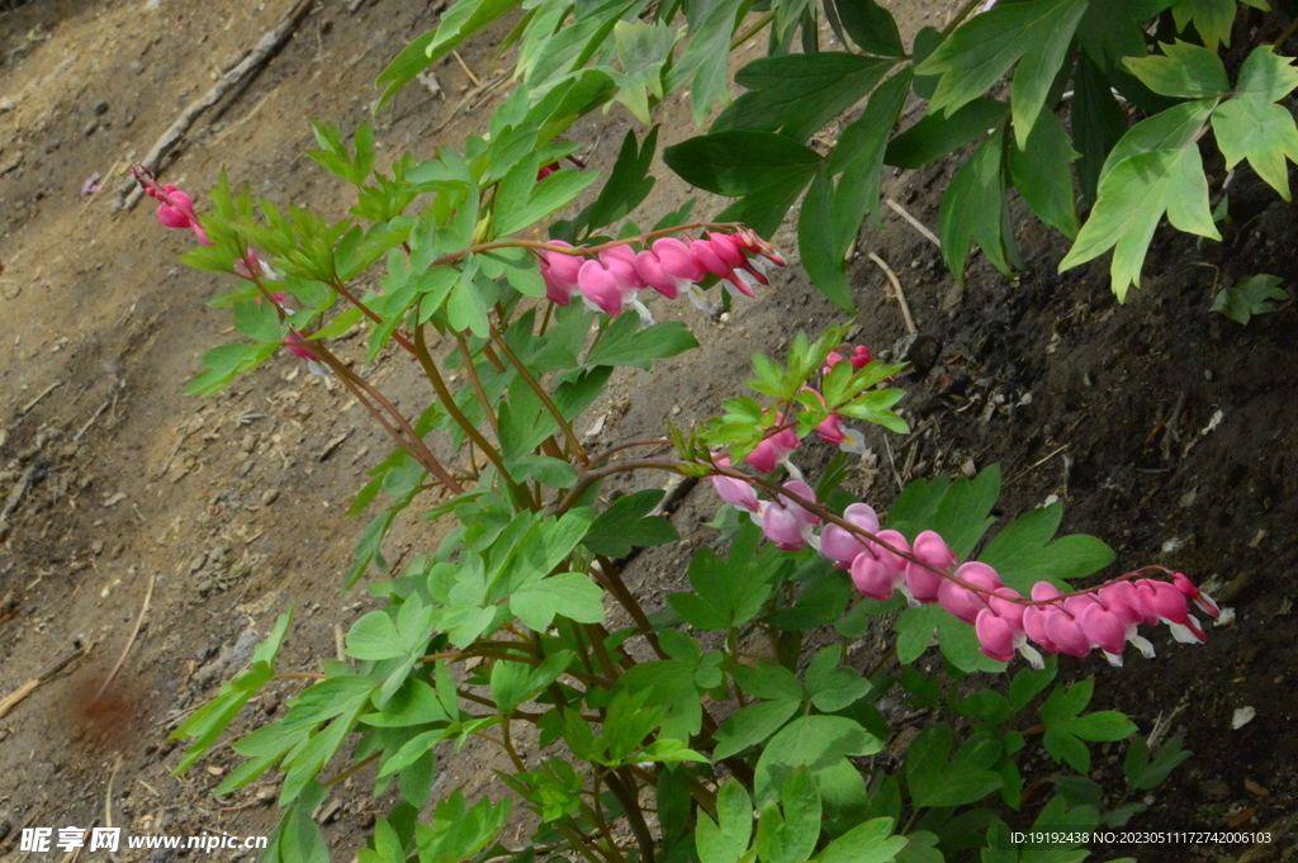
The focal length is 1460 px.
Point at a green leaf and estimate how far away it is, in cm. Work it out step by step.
Pixel: (1147, 193)
Endpoints: (1114, 290), (1209, 99)
Apparent span = √((1209 - 1114)² + (290 - 99)²) = 213 px
Physical span ≈ 9.9 cm
Distance from the camera = focal length × physical span / apparent span = 1460 × 9.9 / 213 = 67.9 cm
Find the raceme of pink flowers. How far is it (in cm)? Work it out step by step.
Pixel: (975, 583)
Endpoints: (718, 493), (1201, 641)
Apparent span = √((1201 - 718)² + (641 - 493)²) = 505 px
Physical span ≈ 22.1 cm
Distance from the camera = focal length × physical span / apparent span = 1460 × 22.1 / 505 = 63.9 cm
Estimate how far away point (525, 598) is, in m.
0.63
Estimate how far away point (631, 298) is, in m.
0.67
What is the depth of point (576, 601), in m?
0.62
